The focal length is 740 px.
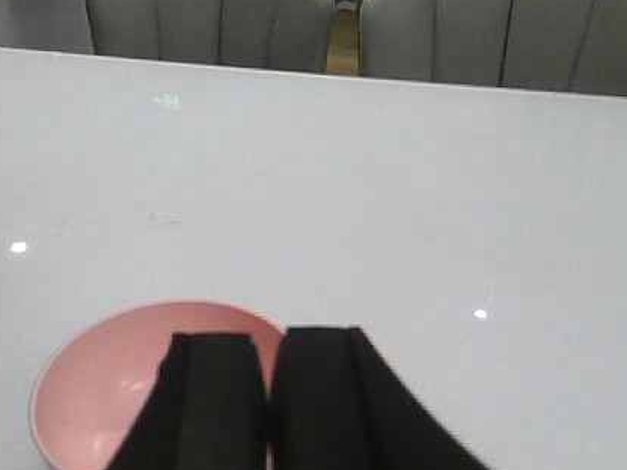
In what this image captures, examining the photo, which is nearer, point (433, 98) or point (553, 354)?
point (553, 354)

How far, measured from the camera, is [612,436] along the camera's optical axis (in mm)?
430

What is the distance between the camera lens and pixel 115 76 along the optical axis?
92.3 cm

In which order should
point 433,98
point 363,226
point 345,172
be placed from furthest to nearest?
1. point 433,98
2. point 345,172
3. point 363,226

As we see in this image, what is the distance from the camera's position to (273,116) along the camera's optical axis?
2.668ft

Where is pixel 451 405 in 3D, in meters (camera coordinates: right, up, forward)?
(0.078, -0.097, 0.444)

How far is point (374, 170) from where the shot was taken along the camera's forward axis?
701 millimetres

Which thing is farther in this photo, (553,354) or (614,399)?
(553,354)

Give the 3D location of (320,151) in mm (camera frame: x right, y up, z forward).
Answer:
(7, 83, 738)

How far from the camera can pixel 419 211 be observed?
0.638 meters

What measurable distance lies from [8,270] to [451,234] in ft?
1.131

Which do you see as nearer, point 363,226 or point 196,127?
point 363,226

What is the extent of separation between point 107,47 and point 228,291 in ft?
3.187

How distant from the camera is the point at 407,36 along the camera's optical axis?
123.7 centimetres

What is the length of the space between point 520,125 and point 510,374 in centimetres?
40.2

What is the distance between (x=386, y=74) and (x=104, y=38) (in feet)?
1.745

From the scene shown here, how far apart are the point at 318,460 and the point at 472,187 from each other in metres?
0.611

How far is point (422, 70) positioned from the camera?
50.15 inches

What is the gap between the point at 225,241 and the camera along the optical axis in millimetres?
587

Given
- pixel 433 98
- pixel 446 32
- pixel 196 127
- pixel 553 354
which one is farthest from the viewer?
pixel 446 32

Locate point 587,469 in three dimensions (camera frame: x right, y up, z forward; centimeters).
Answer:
(14.0, -12.0, 41.0)

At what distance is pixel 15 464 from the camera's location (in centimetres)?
39.2

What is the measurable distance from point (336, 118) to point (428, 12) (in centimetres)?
52.9
